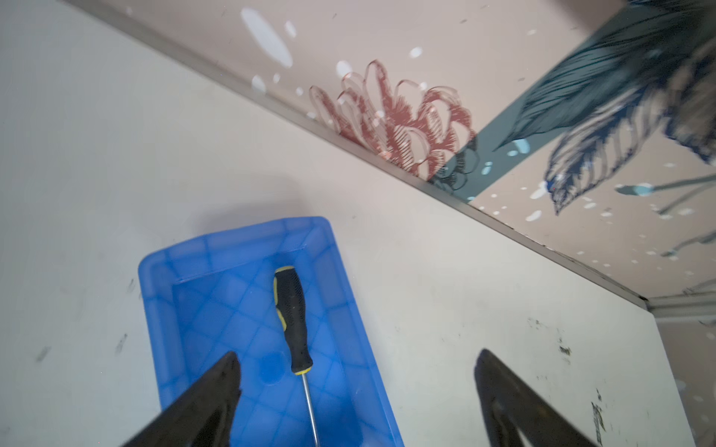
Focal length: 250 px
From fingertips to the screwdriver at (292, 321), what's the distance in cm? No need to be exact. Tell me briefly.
roughly 13 cm
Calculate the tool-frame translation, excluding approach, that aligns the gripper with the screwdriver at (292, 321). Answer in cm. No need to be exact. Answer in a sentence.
It's 5 cm to the left and 8 cm down.
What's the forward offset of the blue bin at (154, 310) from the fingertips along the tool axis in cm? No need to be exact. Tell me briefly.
Roughly 5 cm.
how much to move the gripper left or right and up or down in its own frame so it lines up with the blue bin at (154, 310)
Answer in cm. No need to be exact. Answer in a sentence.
The in-plane displacement from the gripper axis to the blue bin at (154, 310) amounts to 12 cm to the left and 3 cm down.
